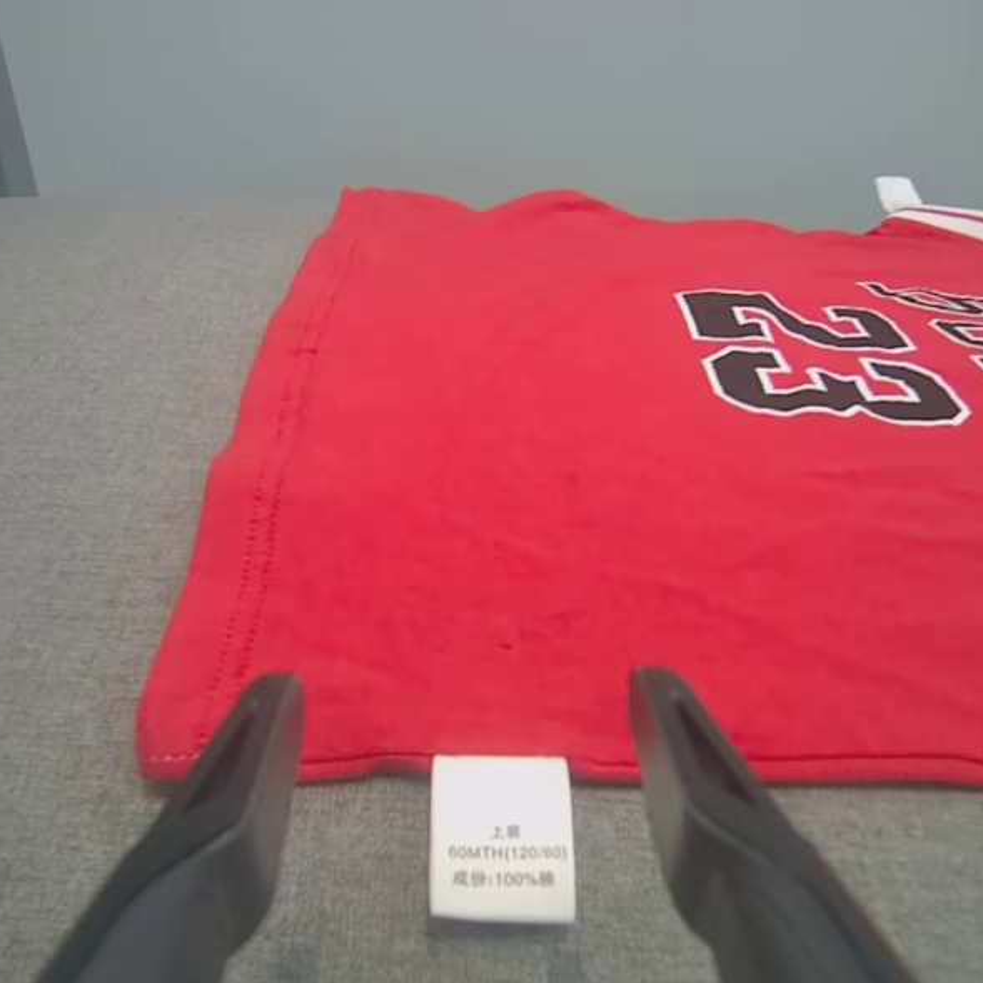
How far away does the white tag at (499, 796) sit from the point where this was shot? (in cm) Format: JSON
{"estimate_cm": 15.3}
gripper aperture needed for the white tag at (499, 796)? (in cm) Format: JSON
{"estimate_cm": 2.6}
